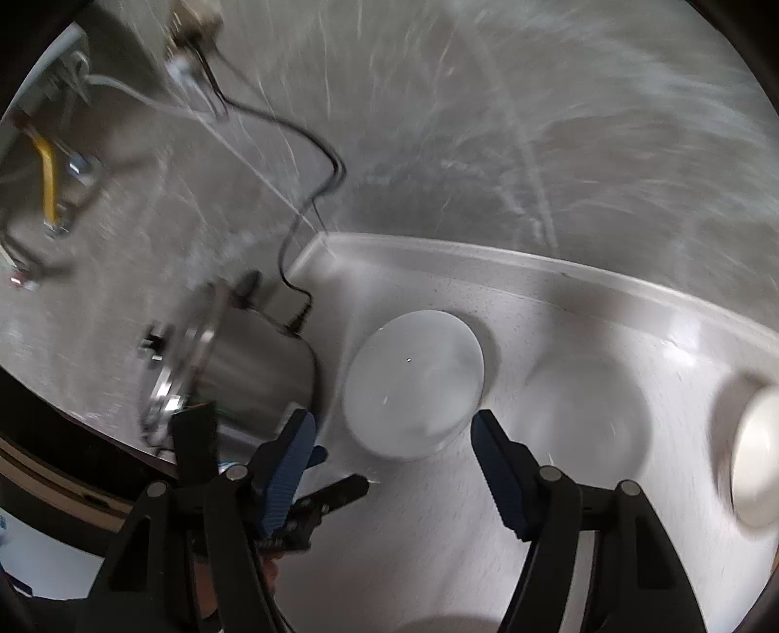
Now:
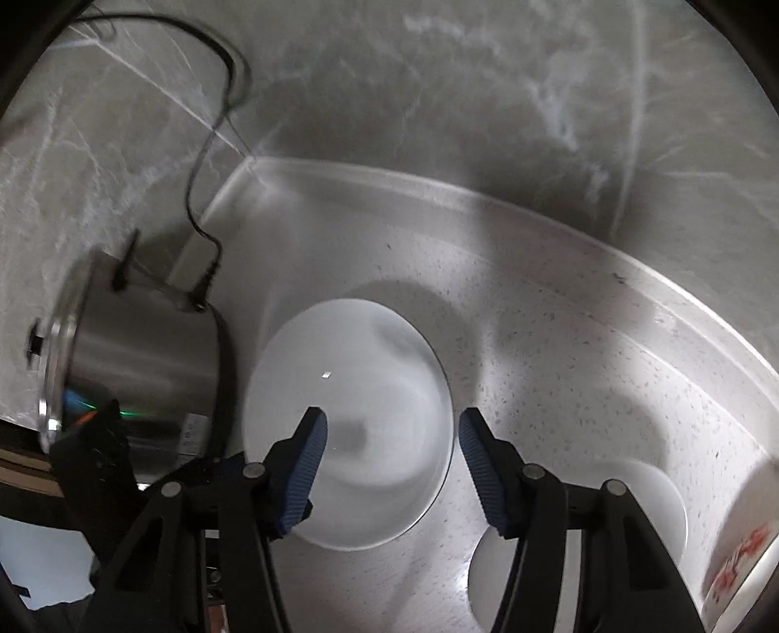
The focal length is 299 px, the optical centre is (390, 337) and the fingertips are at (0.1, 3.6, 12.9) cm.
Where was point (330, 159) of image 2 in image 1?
[391, 234]
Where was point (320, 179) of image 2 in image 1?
[381, 248]
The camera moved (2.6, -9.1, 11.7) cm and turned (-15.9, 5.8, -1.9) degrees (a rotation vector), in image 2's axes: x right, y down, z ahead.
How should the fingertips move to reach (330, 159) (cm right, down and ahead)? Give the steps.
Match in image 1: (391, 234)
Lens distortion: too large to triangulate
Depth ≈ 23.2 cm
Right of the camera ≈ -5.4 cm
Down from the camera ≈ -16.1 cm
Offset = (right, down, depth) − fingertips = (-5.4, -16.1, 23.2) − (0.1, 3.6, 12.9) = (-5.5, -19.7, 10.3) cm
Between the fingers? no
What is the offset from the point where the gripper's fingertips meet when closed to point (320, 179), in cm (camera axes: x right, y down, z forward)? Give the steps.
Match in image 1: (381, 248)
Lens distortion: too large to triangulate
Depth ≈ 26.0 cm
Right of the camera ≈ -7.0 cm
Down from the camera ≈ -15.6 cm
Offset = (right, down, depth) − fingertips = (-7.0, -15.6, 26.0) − (0.1, 3.6, 12.9) = (-7.1, -19.2, 13.1) cm
Between the fingers? no
